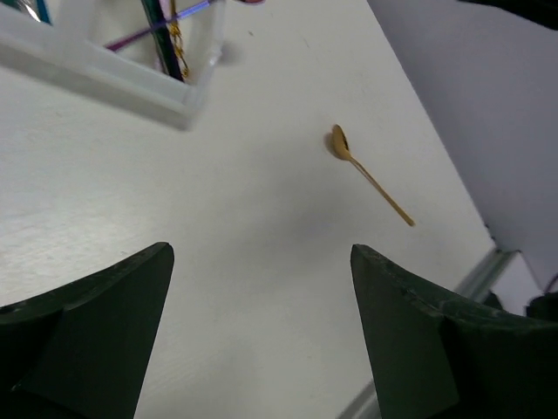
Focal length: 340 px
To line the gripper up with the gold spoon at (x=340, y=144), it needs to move four inches to the right.
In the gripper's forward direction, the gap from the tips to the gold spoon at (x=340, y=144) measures twelve inches.
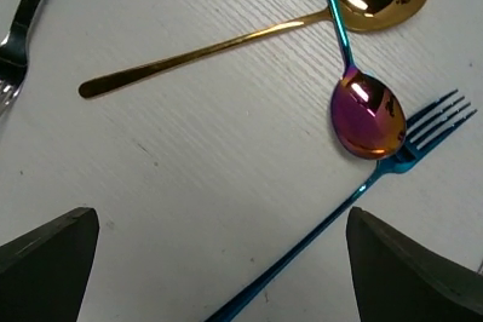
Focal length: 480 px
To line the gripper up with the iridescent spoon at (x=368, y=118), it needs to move three inches to the right.
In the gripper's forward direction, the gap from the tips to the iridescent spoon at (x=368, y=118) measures four inches.
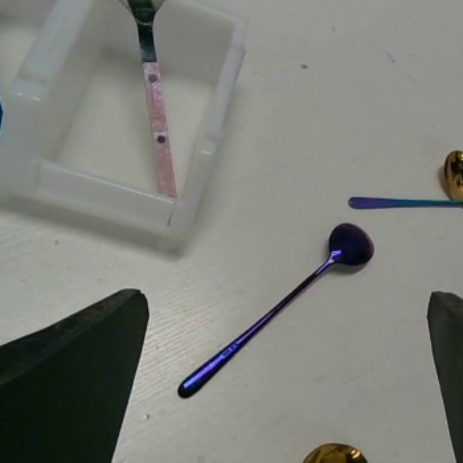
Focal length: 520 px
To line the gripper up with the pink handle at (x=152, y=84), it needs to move four inches to the left.
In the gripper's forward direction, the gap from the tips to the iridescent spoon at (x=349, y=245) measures eight inches.
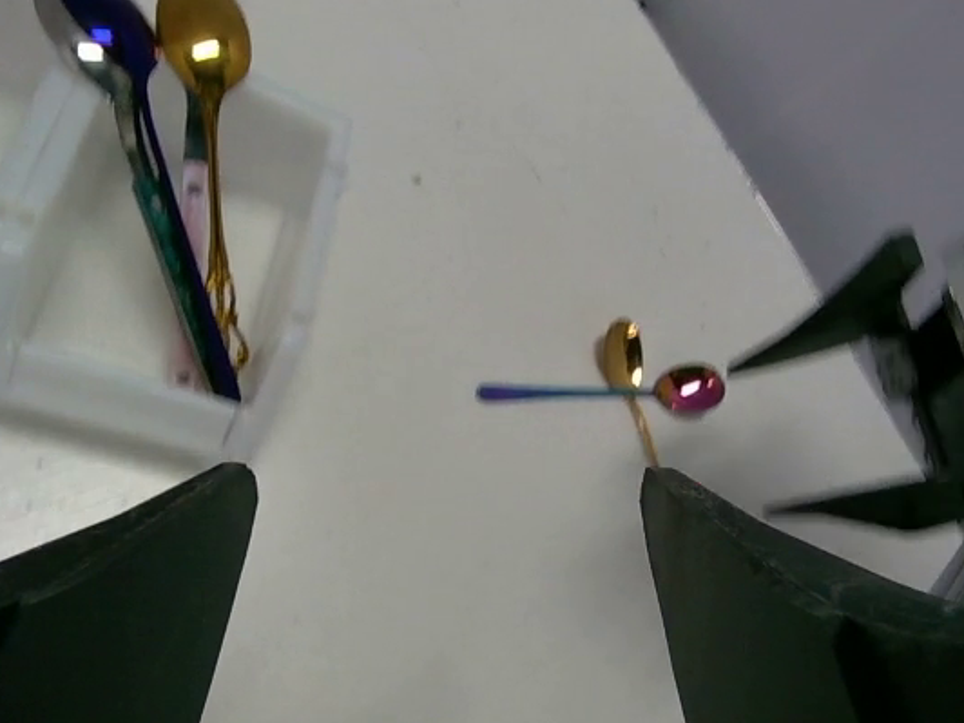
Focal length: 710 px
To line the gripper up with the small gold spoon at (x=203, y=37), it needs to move five inches to the left.
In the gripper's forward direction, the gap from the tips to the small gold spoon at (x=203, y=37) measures ten inches.
